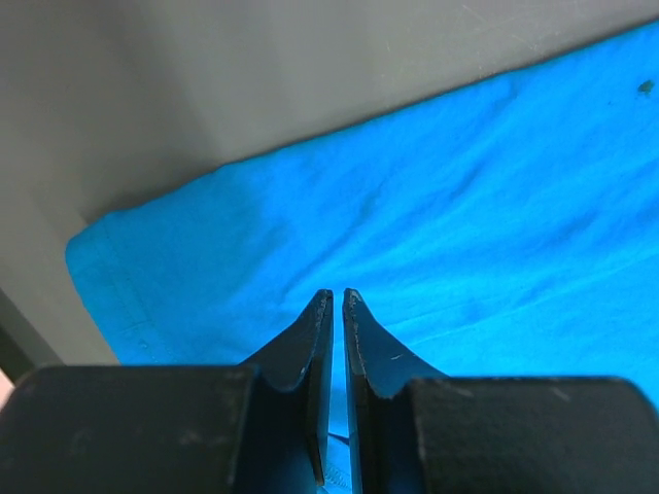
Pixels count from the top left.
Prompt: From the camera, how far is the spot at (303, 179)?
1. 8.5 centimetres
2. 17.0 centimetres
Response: 2

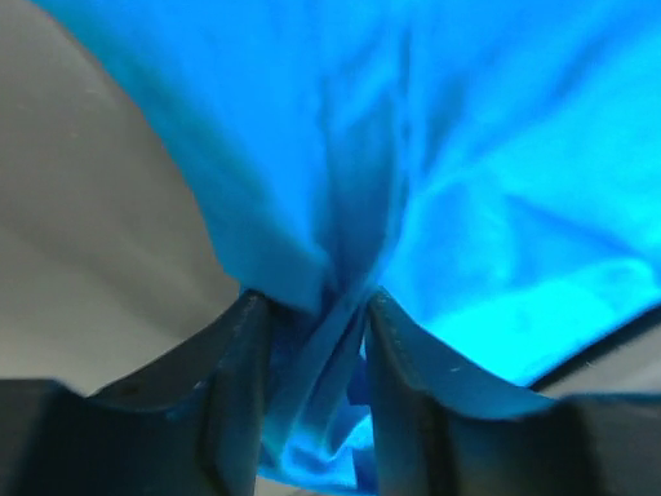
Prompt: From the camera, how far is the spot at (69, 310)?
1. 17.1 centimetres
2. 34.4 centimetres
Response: 1

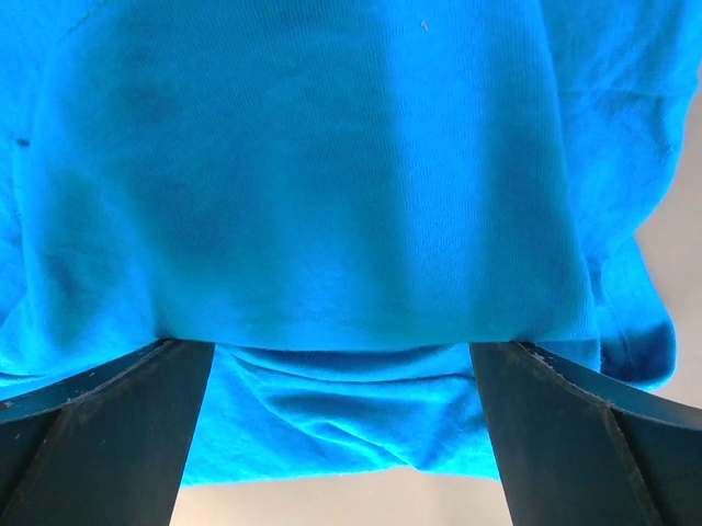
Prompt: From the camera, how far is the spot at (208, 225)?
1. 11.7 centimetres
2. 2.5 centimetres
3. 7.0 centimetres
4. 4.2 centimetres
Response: 1

